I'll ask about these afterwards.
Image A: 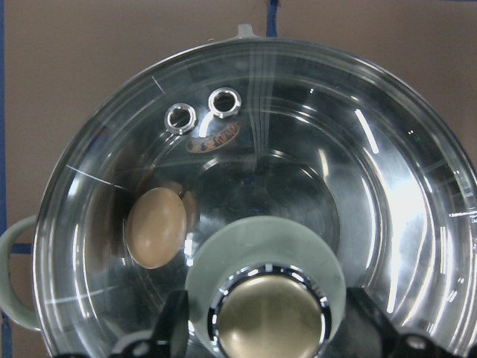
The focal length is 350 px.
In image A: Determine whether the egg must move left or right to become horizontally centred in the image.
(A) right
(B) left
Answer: (A) right
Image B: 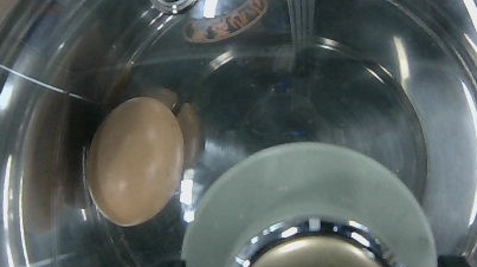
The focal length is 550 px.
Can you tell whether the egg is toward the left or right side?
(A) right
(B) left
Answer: (B) left
